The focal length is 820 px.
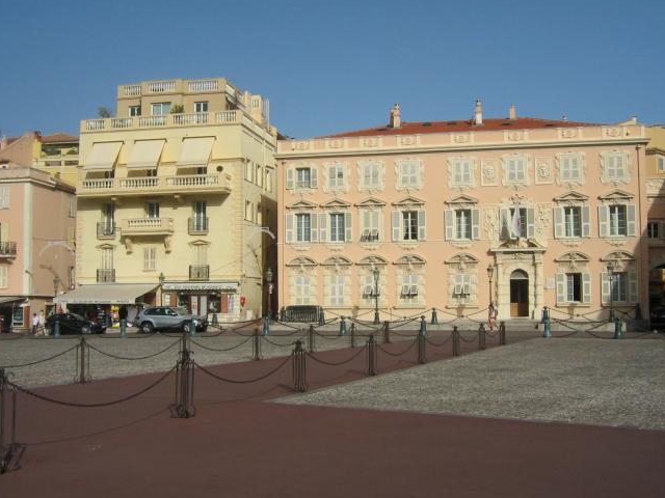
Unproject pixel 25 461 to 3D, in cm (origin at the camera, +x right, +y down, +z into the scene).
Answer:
(-335, 232, 888)

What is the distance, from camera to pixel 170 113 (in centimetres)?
5077

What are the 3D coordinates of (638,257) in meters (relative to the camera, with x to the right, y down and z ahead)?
(16.56, 0.48, 44.39)

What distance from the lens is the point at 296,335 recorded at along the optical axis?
120 ft

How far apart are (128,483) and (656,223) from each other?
47894mm

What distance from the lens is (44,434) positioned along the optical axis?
10.5 m

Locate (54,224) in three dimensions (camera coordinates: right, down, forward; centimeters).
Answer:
(-1823, -160, 5348)

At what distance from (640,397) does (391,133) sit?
1496 inches

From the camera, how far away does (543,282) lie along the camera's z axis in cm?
4521

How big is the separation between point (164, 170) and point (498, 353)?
2919 centimetres

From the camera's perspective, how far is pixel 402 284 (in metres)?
46.7

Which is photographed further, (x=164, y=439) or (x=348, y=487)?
(x=164, y=439)

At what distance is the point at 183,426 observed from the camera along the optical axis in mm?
11135

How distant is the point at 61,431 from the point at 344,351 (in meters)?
15.7

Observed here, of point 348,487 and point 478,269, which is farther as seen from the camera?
point 478,269

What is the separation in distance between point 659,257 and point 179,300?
94.1 feet

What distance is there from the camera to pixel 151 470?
8450 millimetres

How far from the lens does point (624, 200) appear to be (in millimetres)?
44835

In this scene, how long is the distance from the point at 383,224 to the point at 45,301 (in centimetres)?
2222

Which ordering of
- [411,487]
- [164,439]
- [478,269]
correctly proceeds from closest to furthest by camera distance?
[411,487] → [164,439] → [478,269]

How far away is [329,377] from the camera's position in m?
17.8

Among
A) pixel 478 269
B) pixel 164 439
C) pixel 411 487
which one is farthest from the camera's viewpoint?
pixel 478 269

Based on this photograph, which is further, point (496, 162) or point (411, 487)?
point (496, 162)
